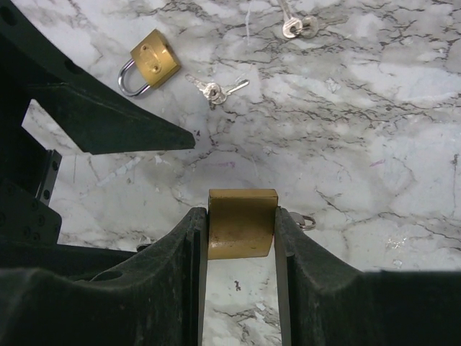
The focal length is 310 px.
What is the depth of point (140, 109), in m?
0.183
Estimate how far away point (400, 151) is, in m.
0.222
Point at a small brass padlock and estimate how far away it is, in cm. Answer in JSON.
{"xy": [155, 60], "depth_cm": 25.5}
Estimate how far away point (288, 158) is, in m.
0.246
